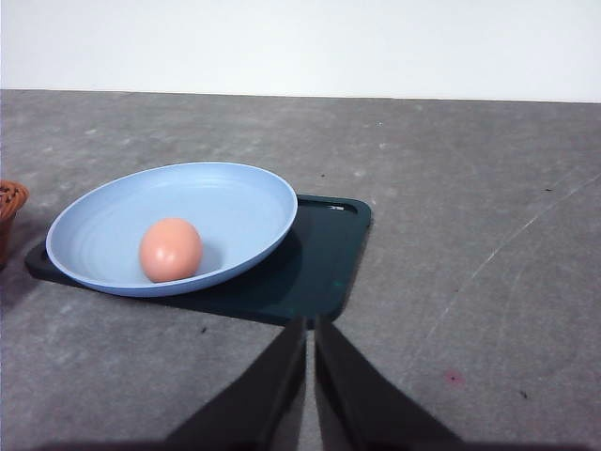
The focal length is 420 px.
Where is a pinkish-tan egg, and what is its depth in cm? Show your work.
Position in the image: (170, 253)
Opposite edges: (139, 250), (202, 250)
Apparent span = 202 - 139 = 63 px
Physical span: about 4.3 cm
Distance from the camera = focal length * physical span / apparent span = 420 * 4.3 / 63 = 28.7 cm
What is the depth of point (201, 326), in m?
0.290
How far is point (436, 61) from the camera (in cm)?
65.5
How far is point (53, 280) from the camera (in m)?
0.336
